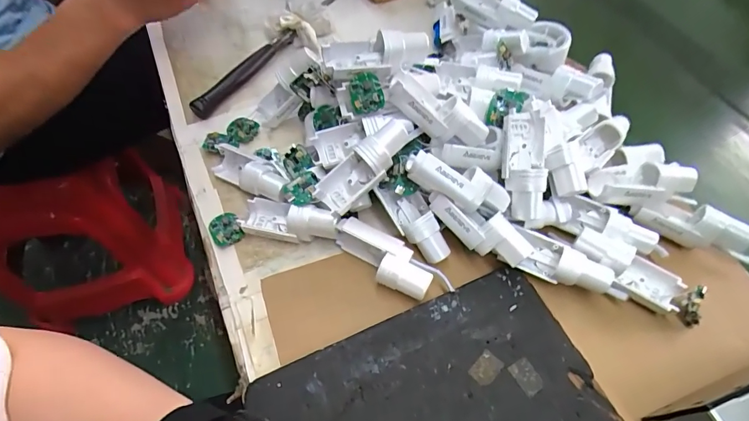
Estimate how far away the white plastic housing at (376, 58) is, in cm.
37.2
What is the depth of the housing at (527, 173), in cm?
35.9
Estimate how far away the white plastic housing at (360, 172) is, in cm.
35.5
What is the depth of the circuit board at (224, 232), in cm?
39.2
